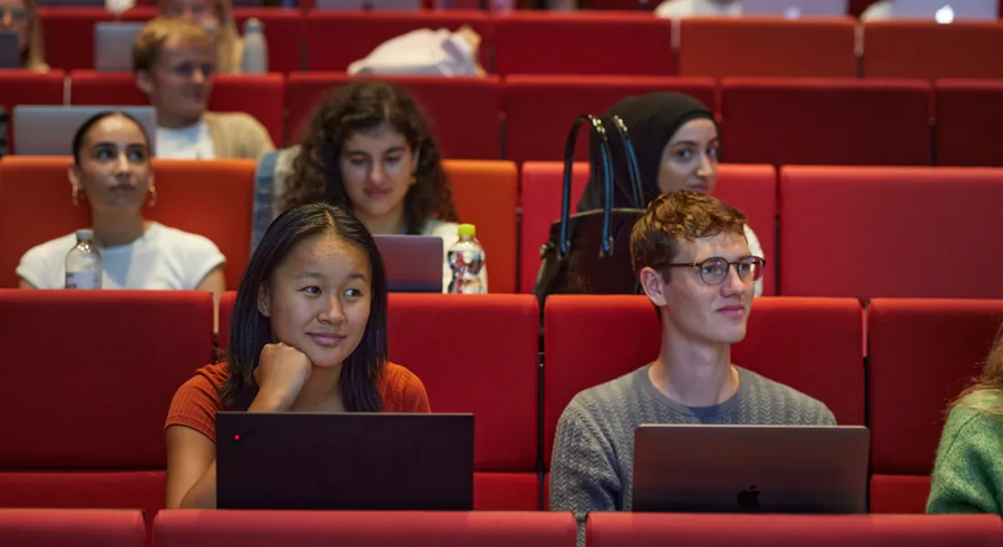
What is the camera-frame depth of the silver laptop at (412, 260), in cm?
605.9
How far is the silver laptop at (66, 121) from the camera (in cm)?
705.0
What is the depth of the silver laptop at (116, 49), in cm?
774.8
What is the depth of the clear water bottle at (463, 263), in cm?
650.7
